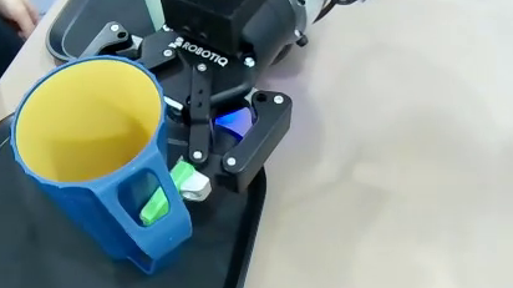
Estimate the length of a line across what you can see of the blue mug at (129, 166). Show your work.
Physical span ~ 12.1 cm
Edge pixels: (45, 77), (191, 231)
Span in the image = sqrt((191 - 45)**2 + (231 - 77)**2) = 212 px
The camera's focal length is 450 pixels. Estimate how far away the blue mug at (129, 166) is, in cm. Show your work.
Distance = focal length * physical span / span in the image = 450 * 12.1 / 212 = 25.7 cm
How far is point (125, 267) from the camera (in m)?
0.321
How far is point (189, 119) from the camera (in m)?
0.258
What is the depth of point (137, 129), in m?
0.250
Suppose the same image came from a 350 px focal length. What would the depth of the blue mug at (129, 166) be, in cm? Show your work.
Distance = focal length * physical span / span in the image = 350 * 12.1 / 212 = 20.0 cm
